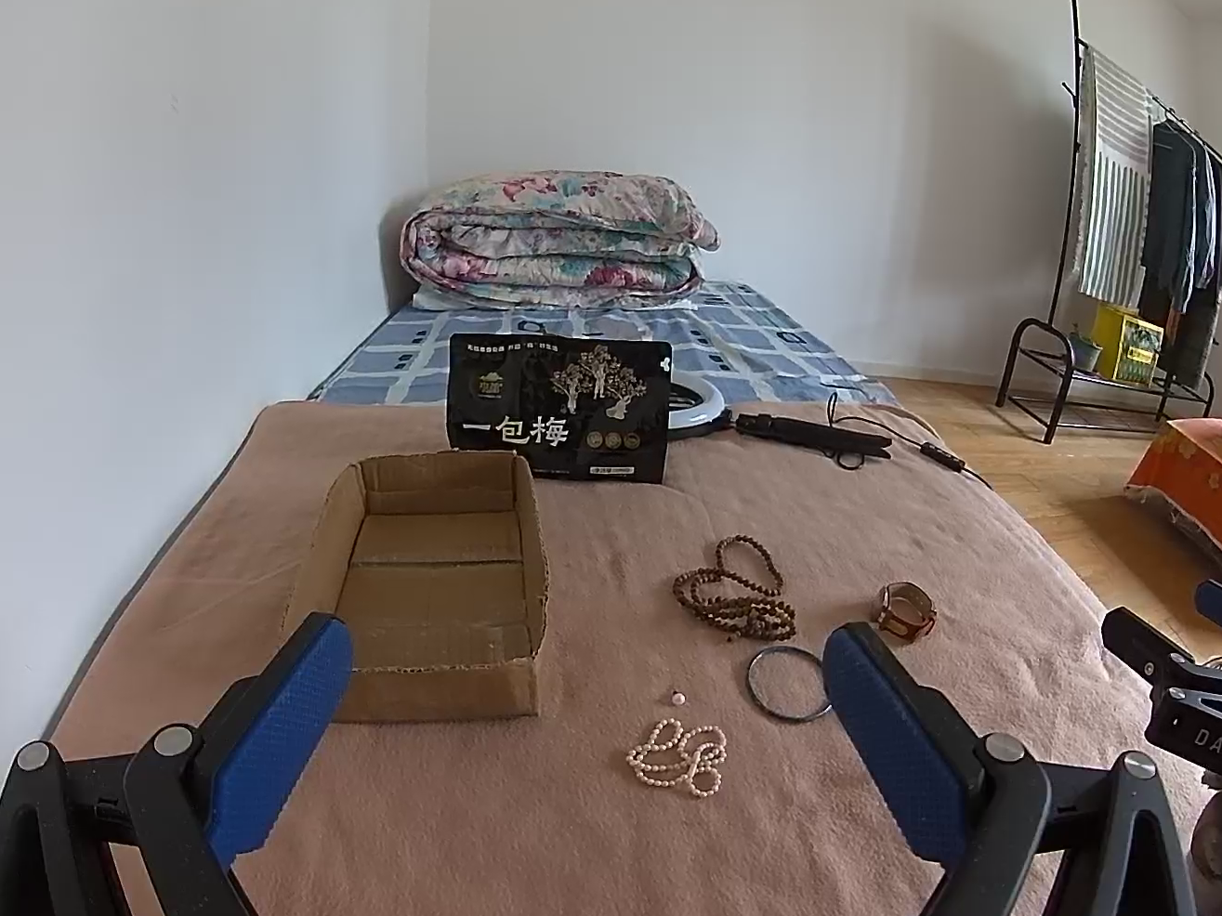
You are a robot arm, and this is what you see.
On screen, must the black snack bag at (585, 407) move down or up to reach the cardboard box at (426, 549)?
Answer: down
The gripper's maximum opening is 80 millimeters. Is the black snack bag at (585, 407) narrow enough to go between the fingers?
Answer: no
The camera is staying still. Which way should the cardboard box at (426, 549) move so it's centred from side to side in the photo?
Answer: right
